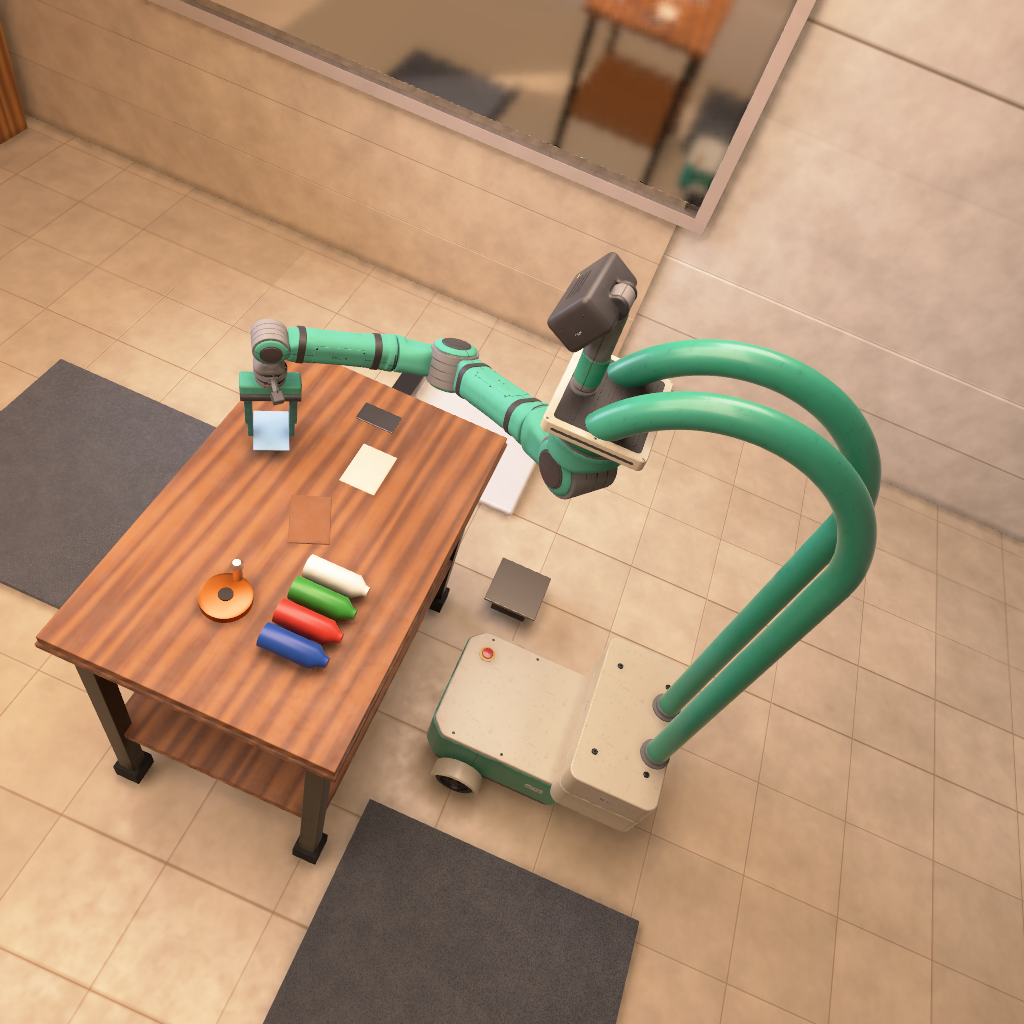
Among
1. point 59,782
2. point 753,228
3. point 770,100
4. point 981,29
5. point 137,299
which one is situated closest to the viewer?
point 59,782

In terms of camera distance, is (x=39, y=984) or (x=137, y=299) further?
(x=137, y=299)

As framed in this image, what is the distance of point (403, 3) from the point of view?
9.027 feet

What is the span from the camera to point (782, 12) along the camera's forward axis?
240.3cm

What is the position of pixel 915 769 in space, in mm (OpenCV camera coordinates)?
(1369, 874, 2752)

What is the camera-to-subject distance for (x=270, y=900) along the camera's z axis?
6.839 ft

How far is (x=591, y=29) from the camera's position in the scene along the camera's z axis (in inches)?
102.83

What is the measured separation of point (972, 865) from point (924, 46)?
252.1 cm

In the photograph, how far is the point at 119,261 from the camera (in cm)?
328.6

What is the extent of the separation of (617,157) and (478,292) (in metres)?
0.90

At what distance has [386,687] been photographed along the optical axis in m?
2.17

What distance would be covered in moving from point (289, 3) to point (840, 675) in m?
3.10

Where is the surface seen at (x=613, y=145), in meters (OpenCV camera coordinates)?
(0.358, -1.292, 2.858)

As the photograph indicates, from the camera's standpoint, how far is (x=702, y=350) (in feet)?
4.33

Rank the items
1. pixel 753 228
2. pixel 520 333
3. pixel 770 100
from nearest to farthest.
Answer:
1. pixel 770 100
2. pixel 753 228
3. pixel 520 333

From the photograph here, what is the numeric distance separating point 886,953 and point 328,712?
6.181 feet

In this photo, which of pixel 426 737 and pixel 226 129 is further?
pixel 226 129

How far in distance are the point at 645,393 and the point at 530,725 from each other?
1207 mm

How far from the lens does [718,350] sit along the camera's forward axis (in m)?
1.31

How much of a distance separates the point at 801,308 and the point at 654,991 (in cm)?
238.2

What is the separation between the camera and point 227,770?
1.96m

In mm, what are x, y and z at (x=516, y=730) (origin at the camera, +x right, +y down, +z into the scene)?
(13, 612, 2272)
